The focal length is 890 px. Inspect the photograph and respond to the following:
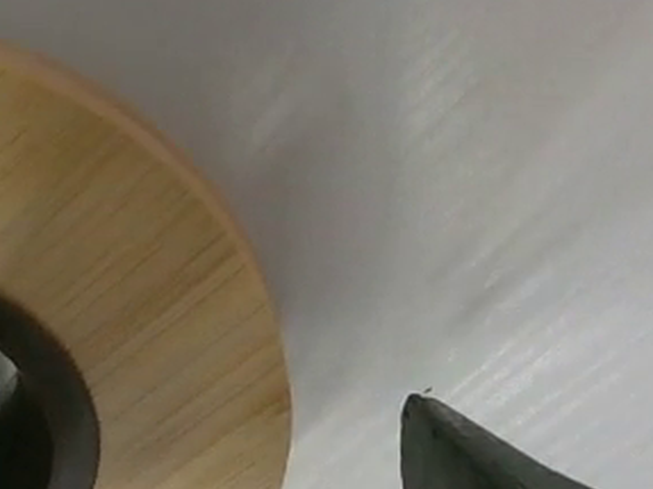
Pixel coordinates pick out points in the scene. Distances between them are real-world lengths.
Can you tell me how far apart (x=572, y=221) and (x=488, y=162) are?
0.065ft

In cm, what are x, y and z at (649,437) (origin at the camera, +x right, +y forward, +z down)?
(6.3, 18.2, 3.8)

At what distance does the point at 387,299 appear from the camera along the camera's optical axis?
15.8 cm

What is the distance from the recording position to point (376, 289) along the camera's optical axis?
0.16 meters

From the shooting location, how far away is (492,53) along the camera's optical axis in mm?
144

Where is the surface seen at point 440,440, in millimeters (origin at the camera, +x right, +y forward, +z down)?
(16, 127, 28)

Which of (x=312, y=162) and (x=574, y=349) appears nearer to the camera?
(x=312, y=162)

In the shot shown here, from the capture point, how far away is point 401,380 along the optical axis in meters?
0.17

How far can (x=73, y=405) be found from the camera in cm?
12.9

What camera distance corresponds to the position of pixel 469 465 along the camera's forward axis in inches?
4.45

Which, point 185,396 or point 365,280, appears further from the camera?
point 365,280

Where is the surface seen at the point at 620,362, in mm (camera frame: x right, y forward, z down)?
(54, 173, 22)

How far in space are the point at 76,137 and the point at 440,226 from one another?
0.217 ft

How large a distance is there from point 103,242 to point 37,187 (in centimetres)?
1.2

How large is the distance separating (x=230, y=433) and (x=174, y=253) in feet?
0.10

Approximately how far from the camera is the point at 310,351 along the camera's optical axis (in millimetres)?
160

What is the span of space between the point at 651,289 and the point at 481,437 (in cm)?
6.1

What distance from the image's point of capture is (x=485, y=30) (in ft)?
0.47

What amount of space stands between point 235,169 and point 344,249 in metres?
0.02

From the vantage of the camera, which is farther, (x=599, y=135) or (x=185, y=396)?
(x=599, y=135)

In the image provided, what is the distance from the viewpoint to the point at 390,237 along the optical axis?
0.15 m
